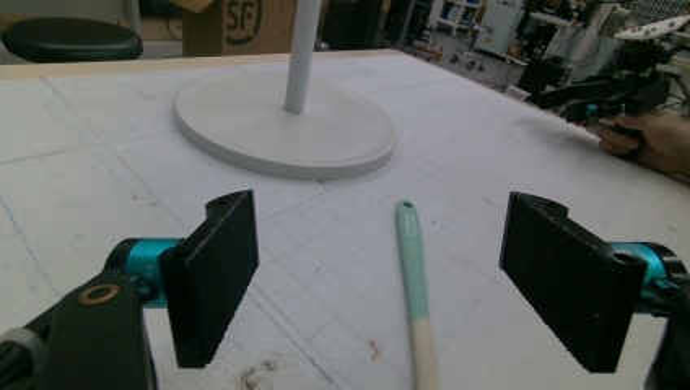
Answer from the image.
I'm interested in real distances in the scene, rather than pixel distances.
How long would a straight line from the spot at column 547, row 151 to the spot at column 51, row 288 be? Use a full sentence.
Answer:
The 3D distance between the spot at column 547, row 151 and the spot at column 51, row 288 comes to 49.1 cm.
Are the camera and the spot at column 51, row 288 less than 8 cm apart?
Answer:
no
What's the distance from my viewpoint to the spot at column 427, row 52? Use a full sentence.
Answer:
From the viewpoint of this photo, the spot at column 427, row 52 is 380.9 cm away.
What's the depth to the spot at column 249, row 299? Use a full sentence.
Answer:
The estimated depth of the spot at column 249, row 299 from the camera is 16.9 cm.
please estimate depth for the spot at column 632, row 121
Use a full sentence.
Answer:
The spot at column 632, row 121 lies at roughly 43.9 cm from the camera.
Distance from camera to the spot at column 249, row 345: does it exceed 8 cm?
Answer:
yes
